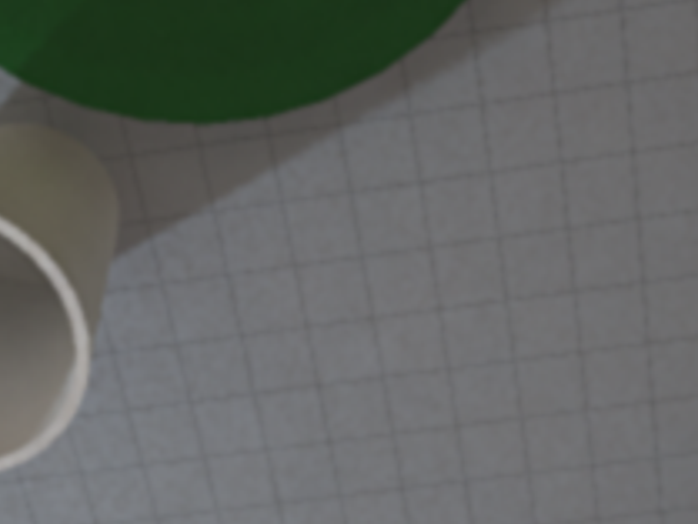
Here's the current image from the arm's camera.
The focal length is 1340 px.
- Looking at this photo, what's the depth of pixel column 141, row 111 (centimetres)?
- The depth is 36.6 centimetres.
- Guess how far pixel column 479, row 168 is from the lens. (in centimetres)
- Its depth is about 38.8 centimetres.
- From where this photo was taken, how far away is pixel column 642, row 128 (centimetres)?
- Estimated at 38.1 centimetres.
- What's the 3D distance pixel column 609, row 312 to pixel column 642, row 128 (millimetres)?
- Around 57 millimetres, point to point.
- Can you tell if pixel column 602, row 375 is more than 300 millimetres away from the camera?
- yes
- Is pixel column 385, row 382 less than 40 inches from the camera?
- yes
